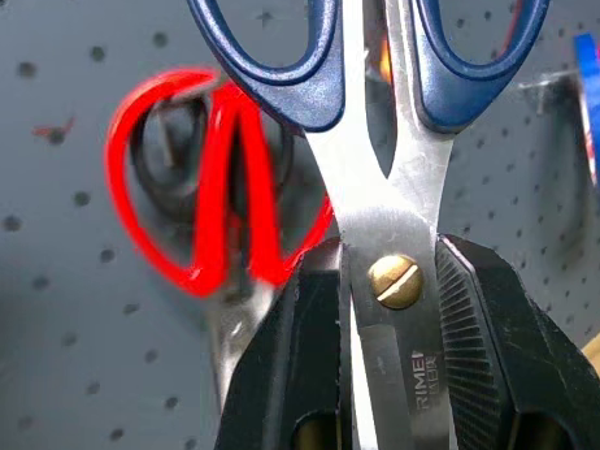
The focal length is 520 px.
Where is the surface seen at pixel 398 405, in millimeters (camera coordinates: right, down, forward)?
(20, 36, 103)

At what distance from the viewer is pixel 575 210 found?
0.378 m

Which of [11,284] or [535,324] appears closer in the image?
[535,324]

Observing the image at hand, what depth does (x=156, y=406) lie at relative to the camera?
0.811 ft

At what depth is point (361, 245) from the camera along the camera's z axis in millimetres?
98

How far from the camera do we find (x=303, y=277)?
0.085 metres

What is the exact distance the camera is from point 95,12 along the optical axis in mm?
200

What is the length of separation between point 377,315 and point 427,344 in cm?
1.2

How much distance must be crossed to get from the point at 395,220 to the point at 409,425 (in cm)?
4.2

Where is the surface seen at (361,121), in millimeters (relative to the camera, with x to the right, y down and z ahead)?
(12, -19, 96)

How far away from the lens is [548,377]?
62mm

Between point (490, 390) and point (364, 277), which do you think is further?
point (364, 277)

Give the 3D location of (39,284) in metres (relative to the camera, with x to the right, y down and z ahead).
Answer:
(-0.102, 0.023, 0.212)

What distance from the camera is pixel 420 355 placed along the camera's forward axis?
0.101 metres

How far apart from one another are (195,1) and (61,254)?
0.149 m

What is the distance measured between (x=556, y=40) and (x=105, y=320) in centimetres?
31.9

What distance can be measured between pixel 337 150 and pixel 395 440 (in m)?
0.059

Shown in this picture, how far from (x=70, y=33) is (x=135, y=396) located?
0.157m

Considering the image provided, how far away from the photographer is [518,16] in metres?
0.102

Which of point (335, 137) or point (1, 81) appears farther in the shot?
point (1, 81)

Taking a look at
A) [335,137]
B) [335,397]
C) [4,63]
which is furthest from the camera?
[4,63]

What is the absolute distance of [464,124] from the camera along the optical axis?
0.317 feet

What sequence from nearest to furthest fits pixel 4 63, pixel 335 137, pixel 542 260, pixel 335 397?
pixel 335 397 < pixel 335 137 < pixel 4 63 < pixel 542 260
